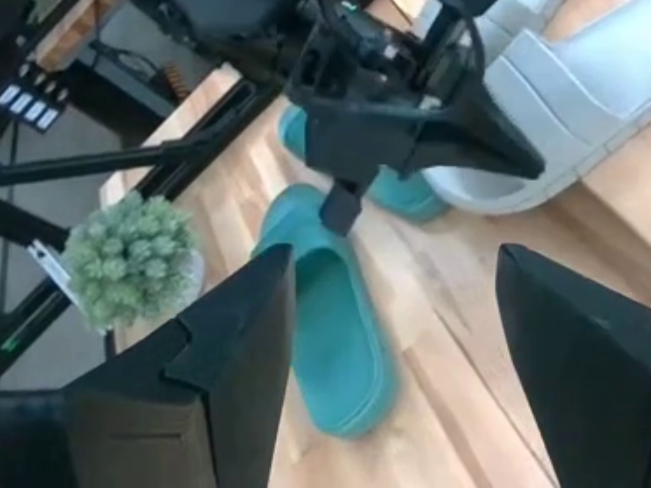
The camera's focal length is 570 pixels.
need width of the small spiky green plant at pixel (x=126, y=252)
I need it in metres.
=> The small spiky green plant at pixel (x=126, y=252) is approximately 0.13 metres in width.
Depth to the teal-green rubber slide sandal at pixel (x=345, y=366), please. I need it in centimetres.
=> In camera coordinates, the teal-green rubber slide sandal at pixel (x=345, y=366) has a depth of 46 centimetres.
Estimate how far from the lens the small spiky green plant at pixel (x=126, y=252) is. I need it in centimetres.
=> Along the camera's viewing axis, the small spiky green plant at pixel (x=126, y=252) is 57 centimetres out.
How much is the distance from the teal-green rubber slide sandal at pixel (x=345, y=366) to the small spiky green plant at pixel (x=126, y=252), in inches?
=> The distance separating the teal-green rubber slide sandal at pixel (x=345, y=366) and the small spiky green plant at pixel (x=126, y=252) is roughly 10 inches.
